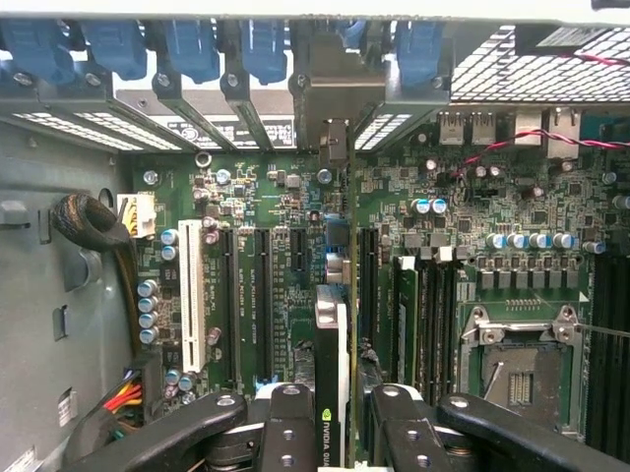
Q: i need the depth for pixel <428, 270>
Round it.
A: 22 centimetres
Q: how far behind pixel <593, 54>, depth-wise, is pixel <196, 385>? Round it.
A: 10 centimetres
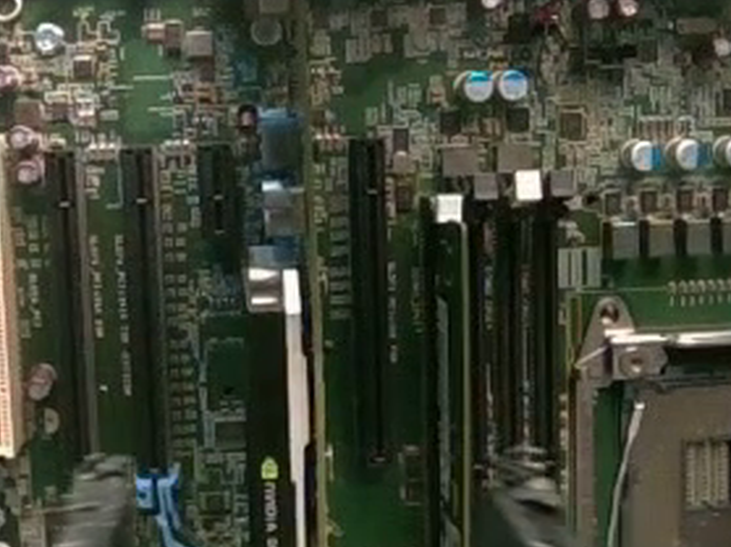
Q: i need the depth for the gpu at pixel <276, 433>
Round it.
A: 22 centimetres
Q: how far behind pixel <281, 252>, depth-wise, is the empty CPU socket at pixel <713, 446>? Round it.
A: 9 centimetres
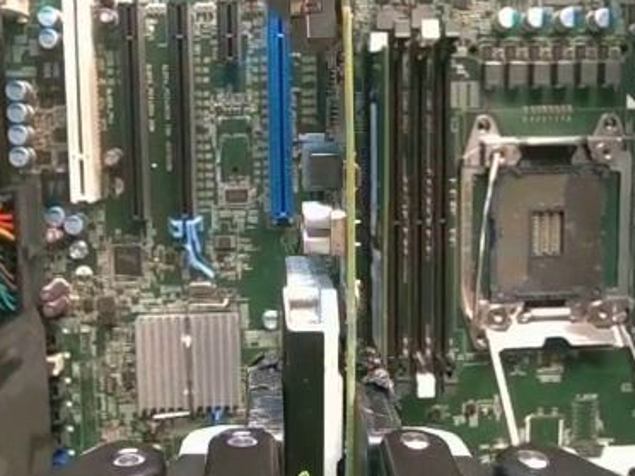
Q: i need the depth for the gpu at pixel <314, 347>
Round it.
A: 13 centimetres
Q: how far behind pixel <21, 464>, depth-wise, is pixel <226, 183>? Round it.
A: 4 centimetres
